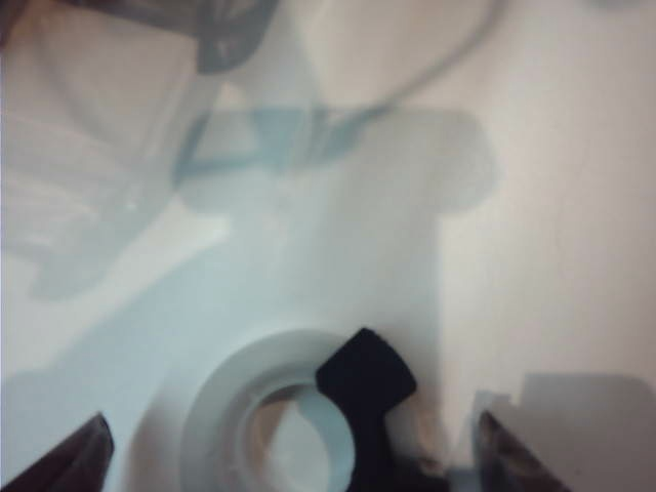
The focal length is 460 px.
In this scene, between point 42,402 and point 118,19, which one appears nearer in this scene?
point 42,402

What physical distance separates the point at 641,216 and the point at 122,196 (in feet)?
0.43

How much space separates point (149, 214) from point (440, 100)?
0.272ft

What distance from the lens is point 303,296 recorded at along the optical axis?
116 mm

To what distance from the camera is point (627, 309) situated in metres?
0.11

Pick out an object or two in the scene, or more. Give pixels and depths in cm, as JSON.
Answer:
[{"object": "tape", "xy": [282, 420], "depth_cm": 11.0}]

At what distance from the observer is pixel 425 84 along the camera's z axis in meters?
0.13

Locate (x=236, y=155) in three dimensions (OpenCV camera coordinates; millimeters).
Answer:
(-27, -25, 125)

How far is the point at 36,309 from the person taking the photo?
0.12m

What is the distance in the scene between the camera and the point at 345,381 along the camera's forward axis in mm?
105

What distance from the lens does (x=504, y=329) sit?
0.366 feet

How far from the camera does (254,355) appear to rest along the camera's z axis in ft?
0.37

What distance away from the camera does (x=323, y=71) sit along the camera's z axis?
0.422 ft

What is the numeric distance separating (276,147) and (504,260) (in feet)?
0.22

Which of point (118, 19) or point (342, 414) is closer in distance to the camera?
point (342, 414)

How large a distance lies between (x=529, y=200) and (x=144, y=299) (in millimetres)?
100

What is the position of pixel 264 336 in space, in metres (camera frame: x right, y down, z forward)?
(-0.018, 0.022, 0.114)
